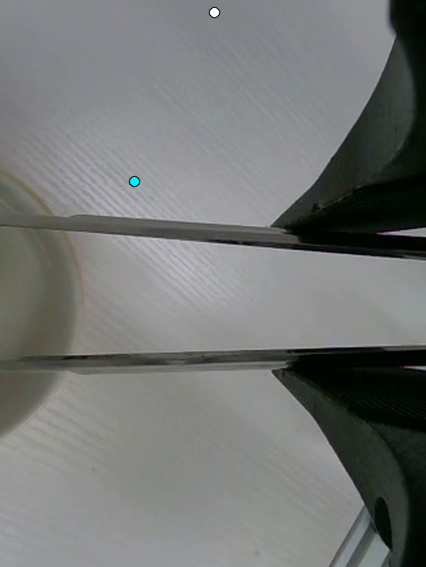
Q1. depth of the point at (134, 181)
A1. 256 mm

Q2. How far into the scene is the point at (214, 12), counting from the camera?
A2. 271 mm

